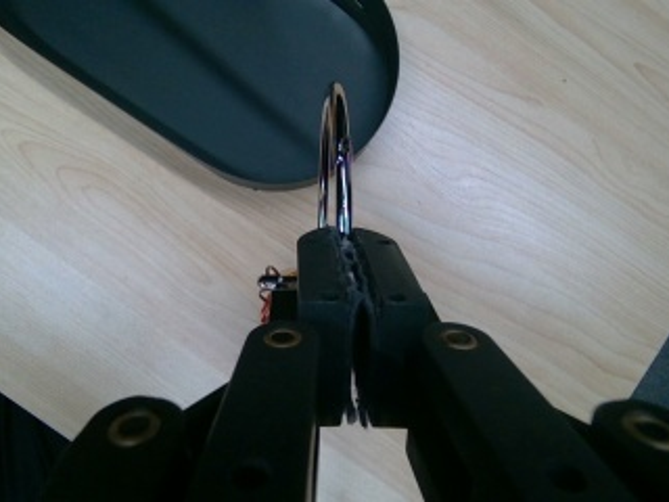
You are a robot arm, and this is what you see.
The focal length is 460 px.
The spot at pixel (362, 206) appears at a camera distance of 30.6 cm.
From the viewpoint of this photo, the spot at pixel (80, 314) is 28.5 cm away.
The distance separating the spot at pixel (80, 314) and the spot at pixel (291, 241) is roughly 14.6 cm.
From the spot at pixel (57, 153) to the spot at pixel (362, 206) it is 20.5 cm.
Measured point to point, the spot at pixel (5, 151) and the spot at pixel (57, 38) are 8.2 cm apart.
